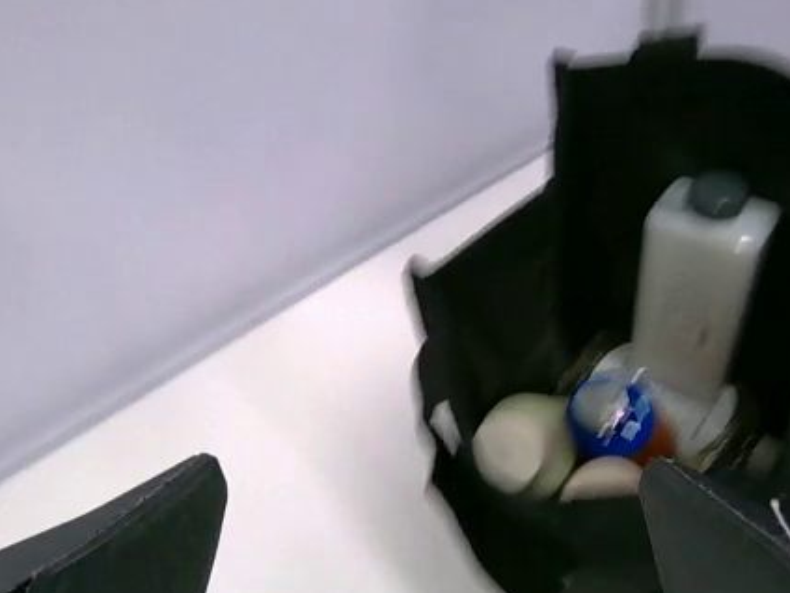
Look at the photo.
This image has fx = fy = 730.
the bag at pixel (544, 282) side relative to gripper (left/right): Right
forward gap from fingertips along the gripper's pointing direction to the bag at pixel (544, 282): 11.5in
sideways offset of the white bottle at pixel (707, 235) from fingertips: Right: 6.6in
